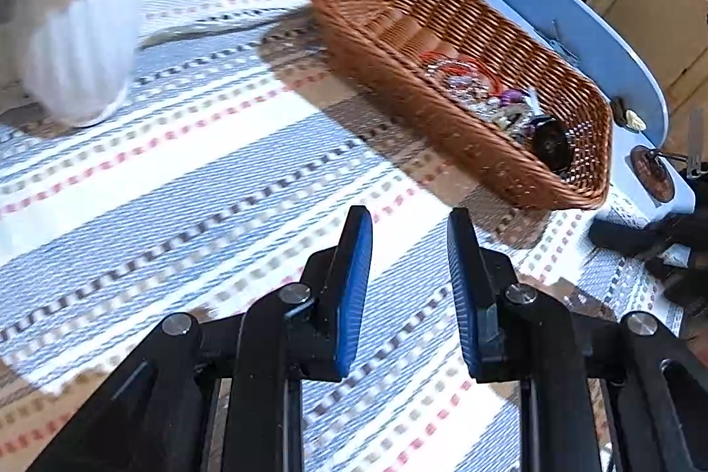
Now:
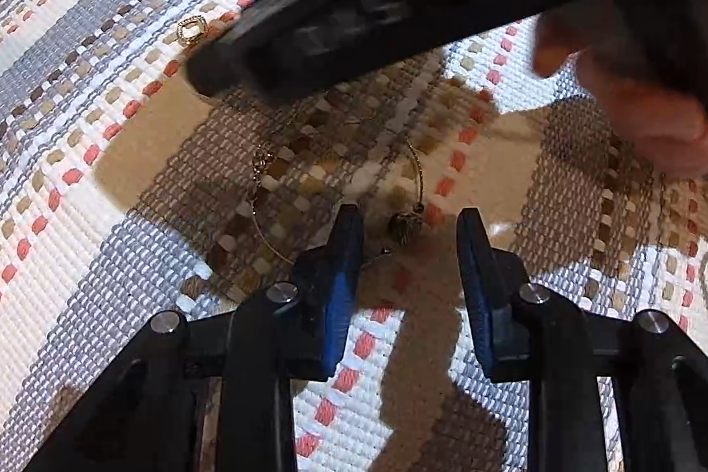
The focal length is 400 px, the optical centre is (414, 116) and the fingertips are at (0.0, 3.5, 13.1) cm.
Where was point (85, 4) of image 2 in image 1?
[114, 218]
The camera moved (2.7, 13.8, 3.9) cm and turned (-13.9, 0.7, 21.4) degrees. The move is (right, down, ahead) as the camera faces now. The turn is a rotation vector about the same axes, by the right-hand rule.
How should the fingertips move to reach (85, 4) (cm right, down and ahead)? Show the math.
In image 1: (114, 218)
Lens distortion: too large to triangulate
Depth by eye ≈ 15.6 cm
Right of the camera ≈ -18.0 cm
Down from the camera ≈ -6.1 cm
From the fingertips = (right, down, depth) - fingertips = (-18.0, -6.1, 15.6) - (0.0, 3.5, 13.1) = (-18.0, -9.6, 2.5) cm
Would the fingertips close on that exact spot? no
